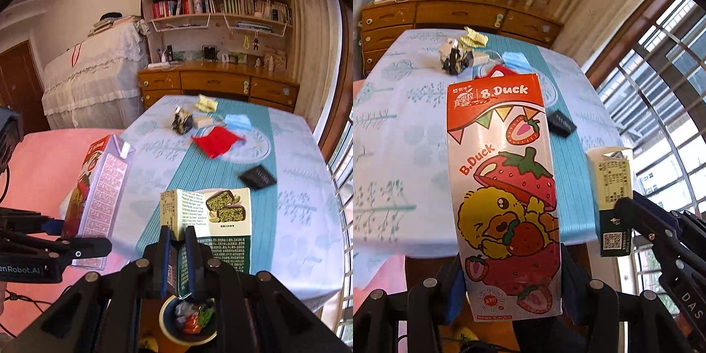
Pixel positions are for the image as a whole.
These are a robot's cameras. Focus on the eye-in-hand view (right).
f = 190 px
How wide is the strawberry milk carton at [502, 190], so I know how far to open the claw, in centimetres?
5.0 cm

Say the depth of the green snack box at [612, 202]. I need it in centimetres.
13.1 cm

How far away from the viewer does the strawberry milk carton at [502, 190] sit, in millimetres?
86 mm

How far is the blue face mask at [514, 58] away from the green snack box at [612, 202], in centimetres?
45.1 cm

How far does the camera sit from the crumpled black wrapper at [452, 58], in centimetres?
27.9 cm

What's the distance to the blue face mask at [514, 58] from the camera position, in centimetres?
38.7 cm

